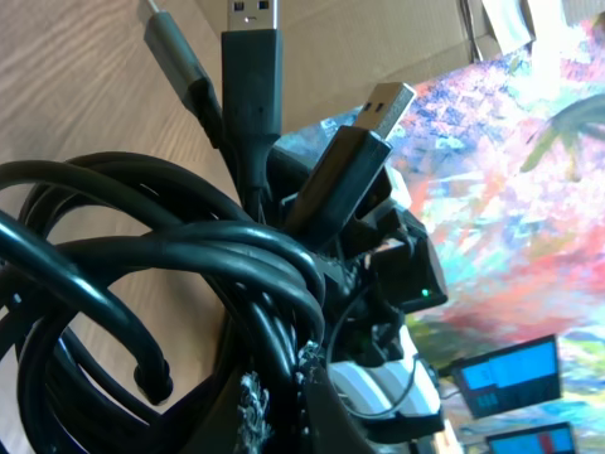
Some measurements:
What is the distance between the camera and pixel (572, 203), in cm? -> 107.9 cm
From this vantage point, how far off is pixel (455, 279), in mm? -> 1297 mm
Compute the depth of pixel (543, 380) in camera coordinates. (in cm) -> 152.2 cm
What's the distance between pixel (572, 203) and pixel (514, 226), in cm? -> 14.6 cm
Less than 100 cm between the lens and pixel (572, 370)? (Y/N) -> N
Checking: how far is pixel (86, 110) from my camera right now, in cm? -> 42.1 cm
